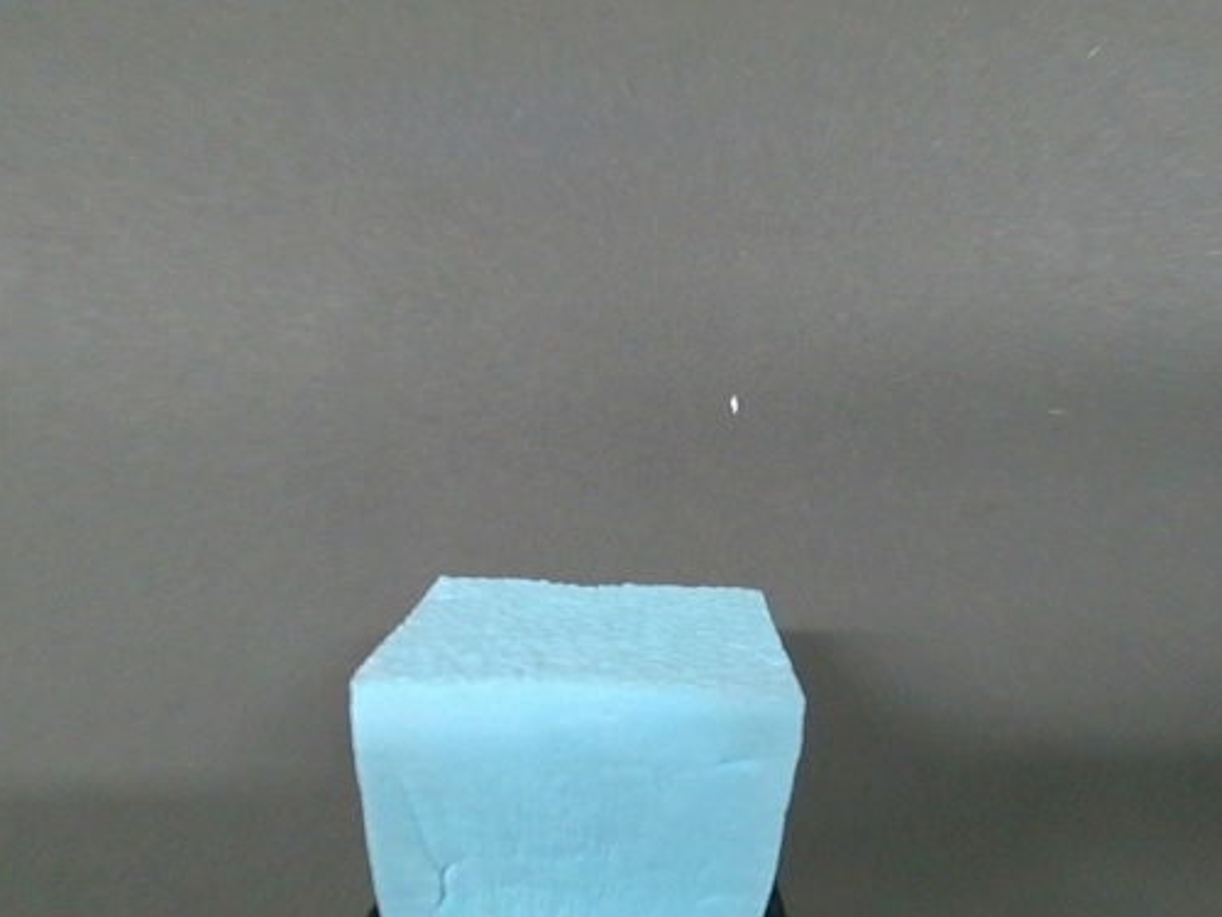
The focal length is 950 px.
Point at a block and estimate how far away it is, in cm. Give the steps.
Pixel: (575, 751)
Edges: (367, 835), (777, 844)
Size in pixels = √((777 - 367)² + (844 - 835)²) = 410 px
Actual size ≈ 5.4 cm
Depth = focal length · actual size / size in pixels = 950 · 5.4 / 410 = 12.5 cm
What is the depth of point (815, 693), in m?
0.22
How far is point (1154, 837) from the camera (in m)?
0.22
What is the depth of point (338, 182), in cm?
21.4
